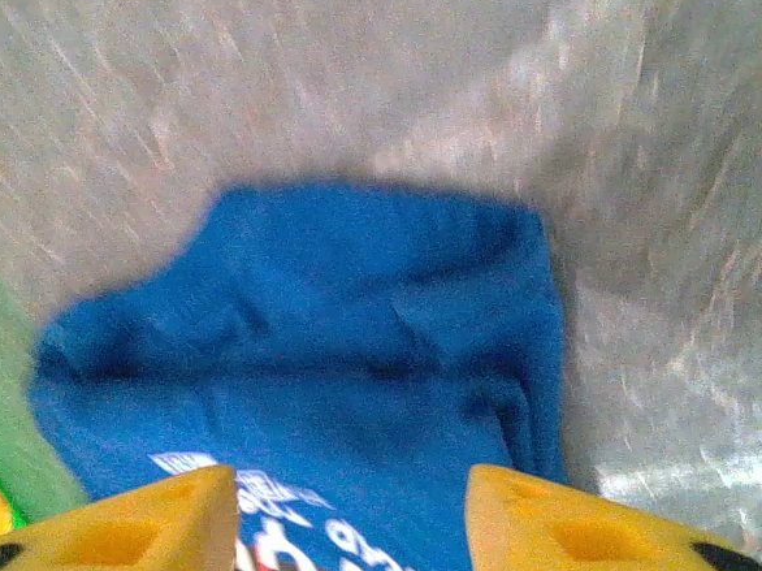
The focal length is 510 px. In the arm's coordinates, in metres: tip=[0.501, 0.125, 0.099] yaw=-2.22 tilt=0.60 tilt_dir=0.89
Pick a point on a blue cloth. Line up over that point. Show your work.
Blue cloth: at (350, 344)
Going straight down, the gripper lands at: (474, 353)
Error right in the image ≈ -0.042 m
Error up in the image ≈ -0.011 m
Image right, in the arm's axes = (cos(yaw), sin(yaw)) = (cos(-2.22), sin(-2.22)) = (-0.605, -0.797)
Image up, in the arm's axes = (-sin(yaw), cos(yaw)) = (0.797, -0.605)
Move = error right × image right + error up × image up = -0.042 × (-0.605, -0.797) + (-0.011) × (0.797, -0.605) = (0.017, 0.040) m
New position = tip + move = (0.501, 0.125) + (0.017, 0.040) = (0.518, 0.165) m
Distance to move = √(0.017² + 0.040²) = 0.043 m
Lined up before the move (within 0.02 m)? 0.043 ≥ 0.02, so no
